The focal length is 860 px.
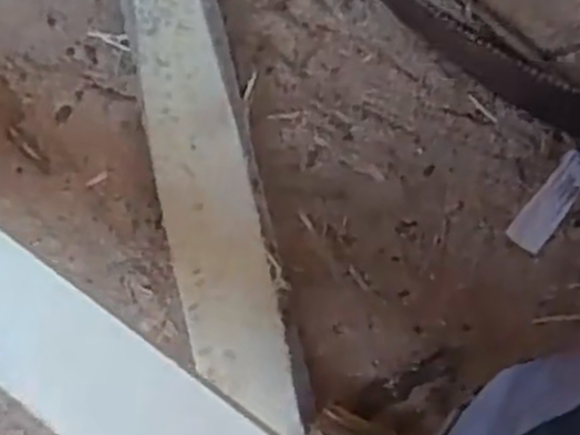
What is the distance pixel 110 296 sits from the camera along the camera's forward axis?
2.650 feet

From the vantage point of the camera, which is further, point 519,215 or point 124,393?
point 519,215

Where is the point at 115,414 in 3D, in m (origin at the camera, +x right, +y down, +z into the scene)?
(-0.124, 0.140, 0.626)

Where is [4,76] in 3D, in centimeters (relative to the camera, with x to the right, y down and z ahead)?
(-27.8, -13.8, 86.7)

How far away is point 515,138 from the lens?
81.8 centimetres

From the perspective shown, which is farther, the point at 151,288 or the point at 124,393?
the point at 151,288

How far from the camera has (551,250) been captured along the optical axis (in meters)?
0.779

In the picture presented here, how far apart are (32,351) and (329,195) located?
297mm

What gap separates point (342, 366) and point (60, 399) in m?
0.246

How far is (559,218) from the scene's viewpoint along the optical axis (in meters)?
0.790

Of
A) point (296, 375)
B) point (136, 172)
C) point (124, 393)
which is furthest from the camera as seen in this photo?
point (136, 172)

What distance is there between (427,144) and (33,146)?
1.230 ft

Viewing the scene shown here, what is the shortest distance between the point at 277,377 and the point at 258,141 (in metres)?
0.221

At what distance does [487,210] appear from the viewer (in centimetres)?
80.0

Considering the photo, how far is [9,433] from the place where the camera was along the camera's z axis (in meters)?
0.788

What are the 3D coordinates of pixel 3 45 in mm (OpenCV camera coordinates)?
(-284, -171, 883)

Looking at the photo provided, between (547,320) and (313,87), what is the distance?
310 millimetres

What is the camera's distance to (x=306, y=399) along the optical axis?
0.749 m

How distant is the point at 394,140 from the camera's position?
0.815 metres

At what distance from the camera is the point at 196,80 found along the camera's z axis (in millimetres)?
816

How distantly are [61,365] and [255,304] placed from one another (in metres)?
0.185

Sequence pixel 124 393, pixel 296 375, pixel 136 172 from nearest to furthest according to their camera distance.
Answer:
pixel 124 393 → pixel 296 375 → pixel 136 172

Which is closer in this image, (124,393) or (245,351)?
(124,393)
